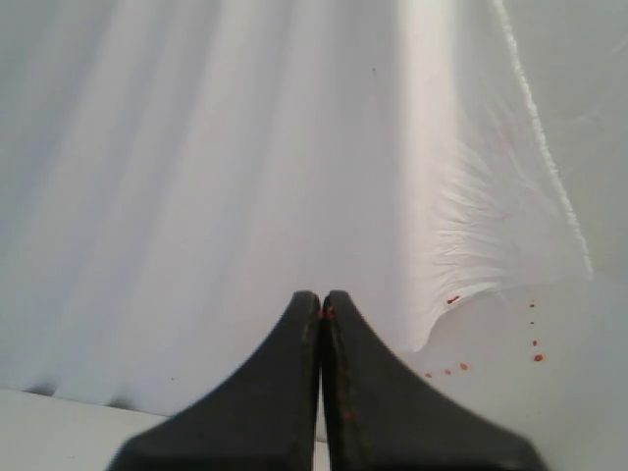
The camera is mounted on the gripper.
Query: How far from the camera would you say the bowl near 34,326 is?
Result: This photo doesn't show any bowl.
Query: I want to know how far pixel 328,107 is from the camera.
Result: 0.553 m.
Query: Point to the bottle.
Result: I don't see any bottle in this image.
